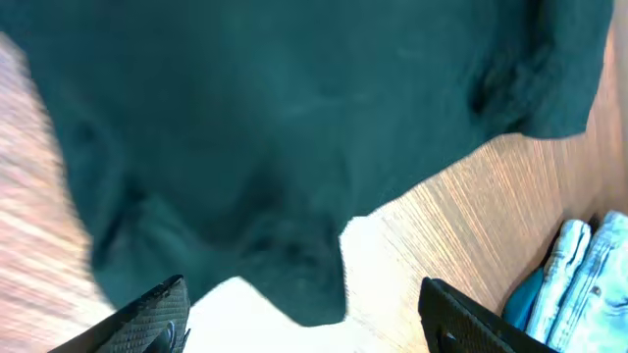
Input: Is the fabric at (256, 116) further left than the gripper is?
Output: yes
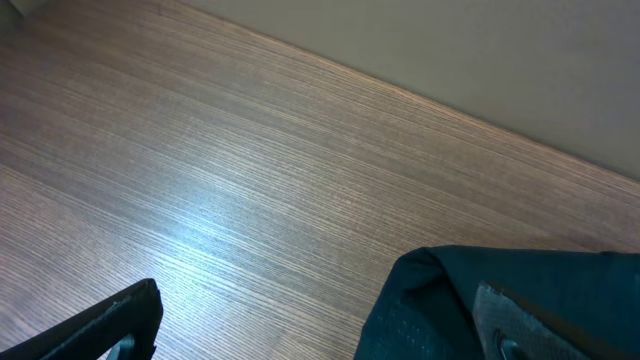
Input: Is the black cloth at (583, 284) further left than the gripper is?
Output: no
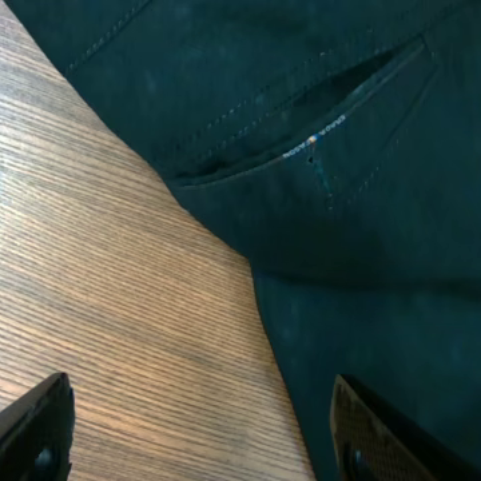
Input: Is the fabric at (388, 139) further left than the gripper is?
Output: no
